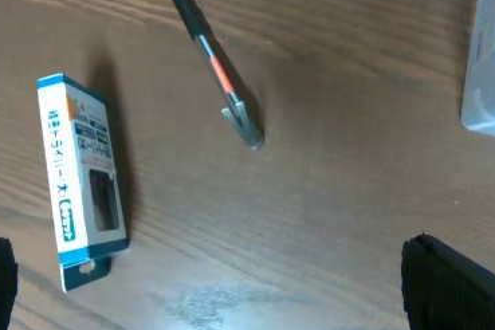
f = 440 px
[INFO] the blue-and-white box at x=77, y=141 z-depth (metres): 0.308
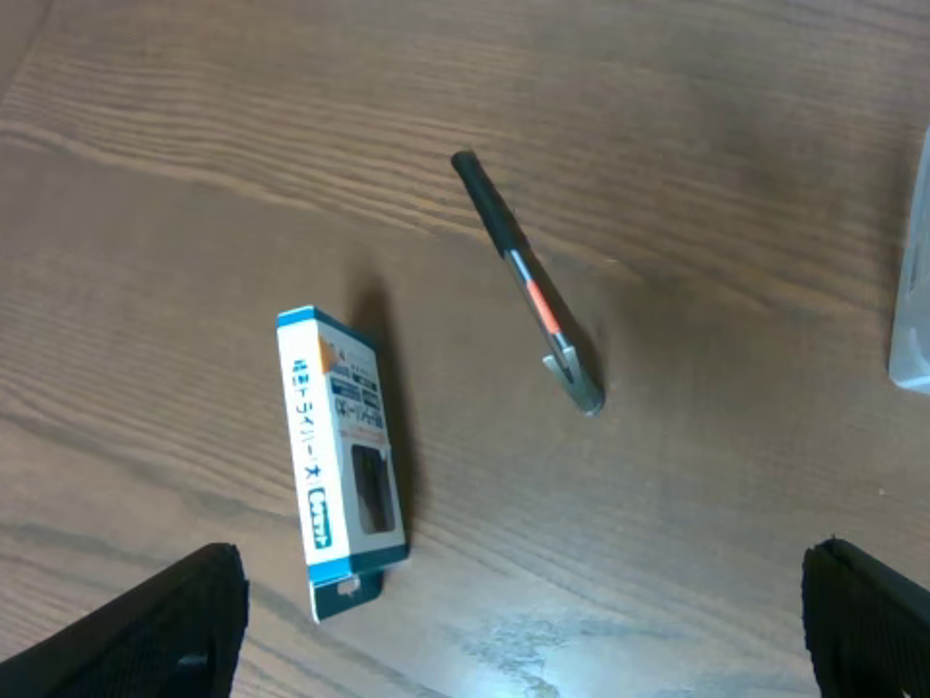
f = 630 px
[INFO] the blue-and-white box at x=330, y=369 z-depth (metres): 0.315
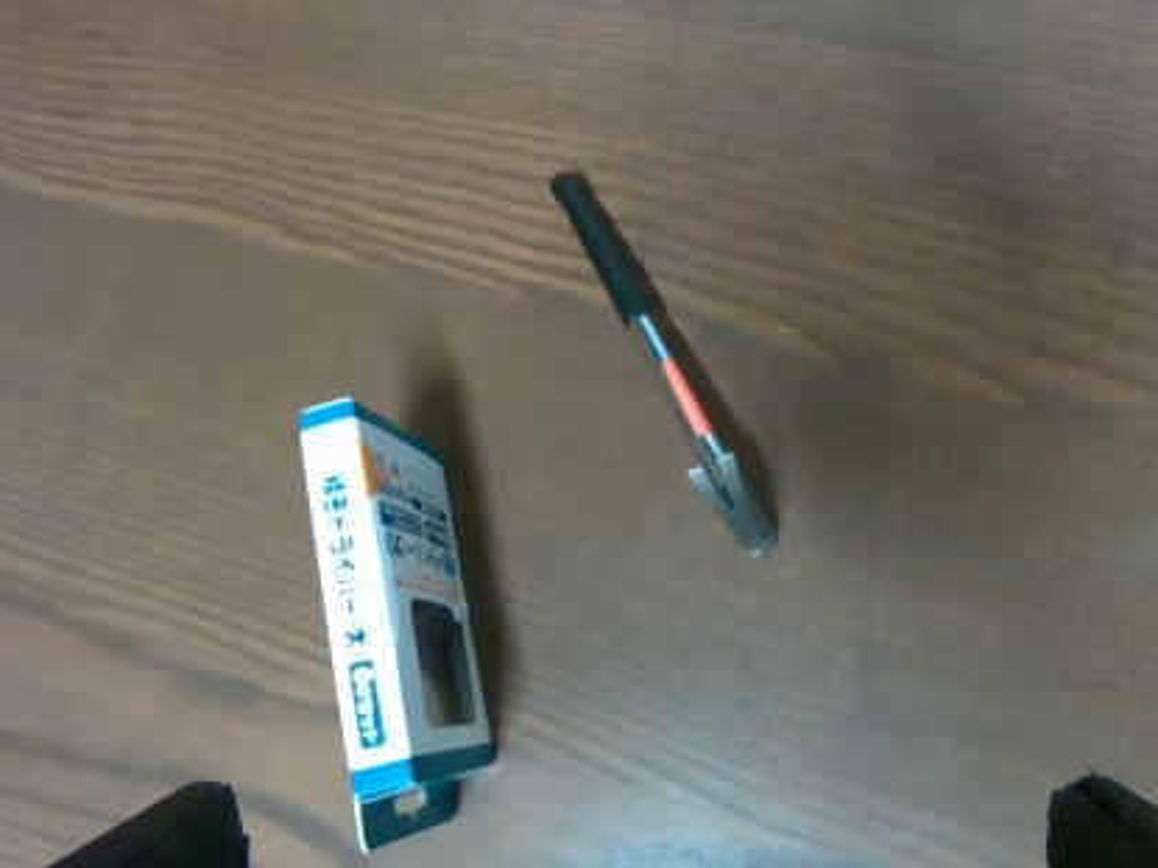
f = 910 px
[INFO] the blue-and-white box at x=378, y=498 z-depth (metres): 0.309
